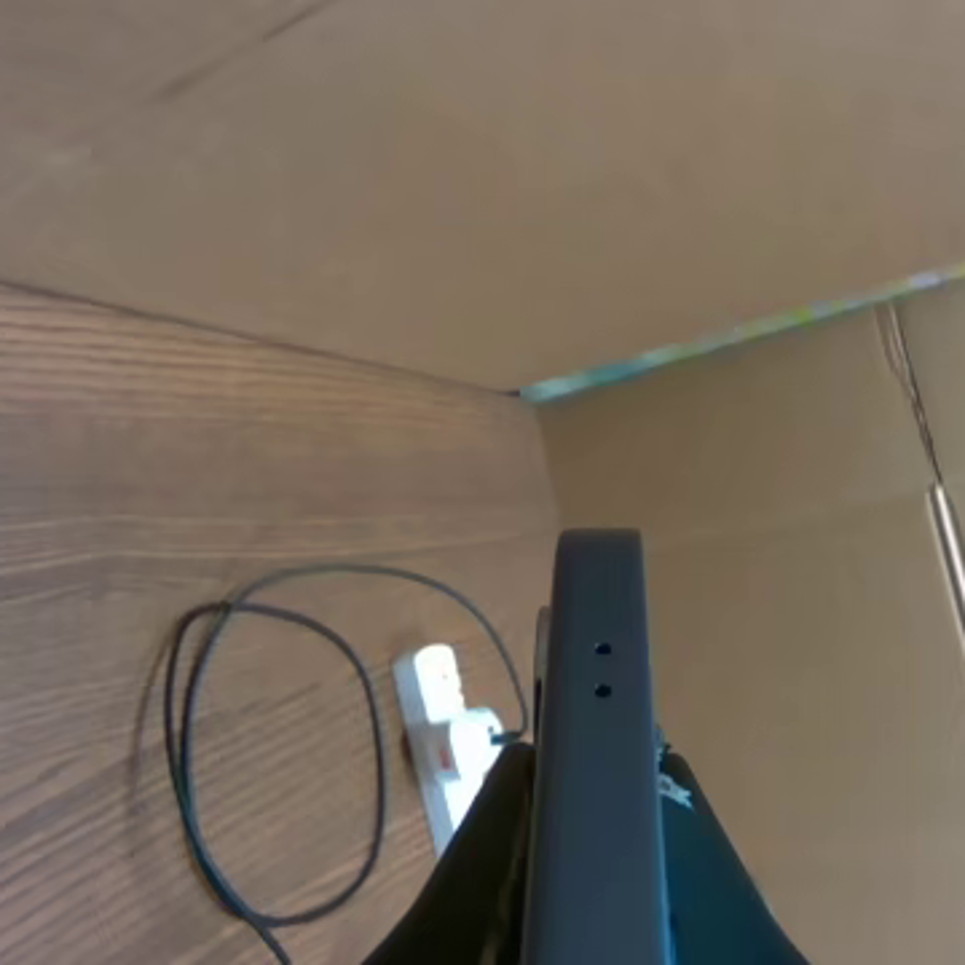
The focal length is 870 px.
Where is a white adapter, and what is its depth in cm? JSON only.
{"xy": [454, 733], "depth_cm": 67.5}
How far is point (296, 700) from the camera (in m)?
0.597
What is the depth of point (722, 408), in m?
1.029
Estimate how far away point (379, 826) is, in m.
0.643
